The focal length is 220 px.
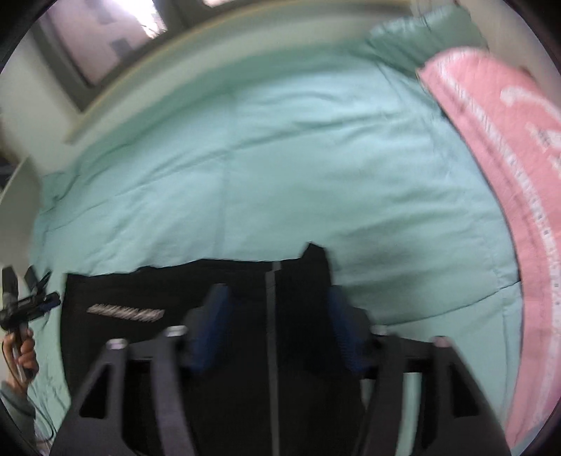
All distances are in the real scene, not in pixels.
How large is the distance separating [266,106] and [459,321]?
1.779 feet

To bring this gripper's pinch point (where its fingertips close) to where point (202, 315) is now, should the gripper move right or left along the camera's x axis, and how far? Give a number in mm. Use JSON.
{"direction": "left", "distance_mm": 34}

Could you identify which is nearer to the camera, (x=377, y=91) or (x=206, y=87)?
(x=377, y=91)

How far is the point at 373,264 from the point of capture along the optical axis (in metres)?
0.270

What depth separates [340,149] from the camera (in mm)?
344

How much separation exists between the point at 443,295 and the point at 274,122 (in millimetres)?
432

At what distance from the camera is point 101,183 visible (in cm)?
55.7

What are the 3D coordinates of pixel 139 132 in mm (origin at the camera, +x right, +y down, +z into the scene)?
(-492, -361, 569)

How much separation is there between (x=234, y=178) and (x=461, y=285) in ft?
1.343

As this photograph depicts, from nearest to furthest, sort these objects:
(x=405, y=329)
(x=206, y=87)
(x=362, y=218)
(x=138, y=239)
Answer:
(x=405, y=329)
(x=362, y=218)
(x=138, y=239)
(x=206, y=87)

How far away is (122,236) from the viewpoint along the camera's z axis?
0.428 m

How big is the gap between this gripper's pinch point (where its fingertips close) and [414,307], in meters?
0.203

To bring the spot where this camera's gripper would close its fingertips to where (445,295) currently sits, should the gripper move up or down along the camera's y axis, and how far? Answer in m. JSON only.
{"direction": "down", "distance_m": 0.040}

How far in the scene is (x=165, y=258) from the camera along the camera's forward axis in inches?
14.28

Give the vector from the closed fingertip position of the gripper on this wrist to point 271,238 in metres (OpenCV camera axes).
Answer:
(-0.017, -0.035, 0.195)

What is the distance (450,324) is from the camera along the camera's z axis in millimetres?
198

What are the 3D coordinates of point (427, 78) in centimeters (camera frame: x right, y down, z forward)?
(28.8, -31.4, 26.9)

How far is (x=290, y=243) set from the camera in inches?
12.36

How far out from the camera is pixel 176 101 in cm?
53.6

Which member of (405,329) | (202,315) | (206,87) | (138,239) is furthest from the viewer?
(206,87)

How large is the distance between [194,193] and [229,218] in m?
0.111

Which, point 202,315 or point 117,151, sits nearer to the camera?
point 202,315

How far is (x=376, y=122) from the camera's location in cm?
34.0

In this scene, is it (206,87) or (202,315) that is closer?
(202,315)

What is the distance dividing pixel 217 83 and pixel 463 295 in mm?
744

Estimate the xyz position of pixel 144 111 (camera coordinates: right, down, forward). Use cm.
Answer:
(-49.0, -44.7, 57.0)

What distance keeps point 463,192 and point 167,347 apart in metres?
0.403
